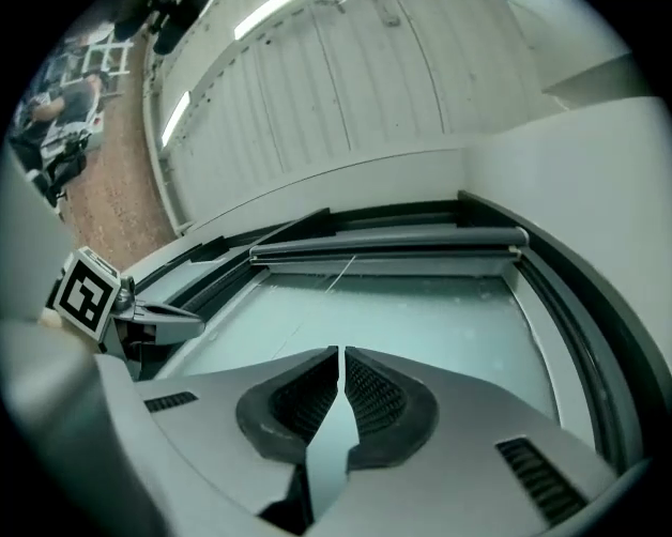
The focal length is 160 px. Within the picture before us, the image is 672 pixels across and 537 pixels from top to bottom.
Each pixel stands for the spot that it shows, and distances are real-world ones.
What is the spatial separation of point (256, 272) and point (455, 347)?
0.624m

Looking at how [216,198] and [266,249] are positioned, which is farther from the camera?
[216,198]

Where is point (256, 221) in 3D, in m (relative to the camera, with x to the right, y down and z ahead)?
(-0.829, -0.482, 1.554)

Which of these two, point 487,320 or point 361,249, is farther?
point 361,249

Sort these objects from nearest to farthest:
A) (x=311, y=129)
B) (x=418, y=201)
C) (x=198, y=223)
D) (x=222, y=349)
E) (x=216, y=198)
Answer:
(x=222, y=349) → (x=418, y=201) → (x=311, y=129) → (x=216, y=198) → (x=198, y=223)

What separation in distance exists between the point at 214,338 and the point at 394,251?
1.655 feet

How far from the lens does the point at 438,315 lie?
26.1 centimetres

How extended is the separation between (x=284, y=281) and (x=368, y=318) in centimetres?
32.9

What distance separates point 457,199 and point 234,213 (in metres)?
2.085

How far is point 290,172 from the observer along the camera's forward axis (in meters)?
1.437

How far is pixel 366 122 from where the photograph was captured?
0.988 metres

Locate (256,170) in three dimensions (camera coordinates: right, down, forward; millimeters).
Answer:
(-901, -1097, 1556)

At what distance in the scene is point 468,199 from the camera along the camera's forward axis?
0.633 m

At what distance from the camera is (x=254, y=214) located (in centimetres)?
151.9

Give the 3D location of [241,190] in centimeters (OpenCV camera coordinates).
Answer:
(-121.1, -98.5, 178.6)

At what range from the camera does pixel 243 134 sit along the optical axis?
53.85 inches

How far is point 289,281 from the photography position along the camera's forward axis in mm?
519

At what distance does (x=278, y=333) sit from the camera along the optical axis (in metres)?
0.329

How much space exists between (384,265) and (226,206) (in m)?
2.378

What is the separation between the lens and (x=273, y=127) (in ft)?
4.070

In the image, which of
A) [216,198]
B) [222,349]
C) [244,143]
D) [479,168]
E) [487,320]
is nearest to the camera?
[487,320]

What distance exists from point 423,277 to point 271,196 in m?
1.421

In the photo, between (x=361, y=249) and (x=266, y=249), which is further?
(x=266, y=249)
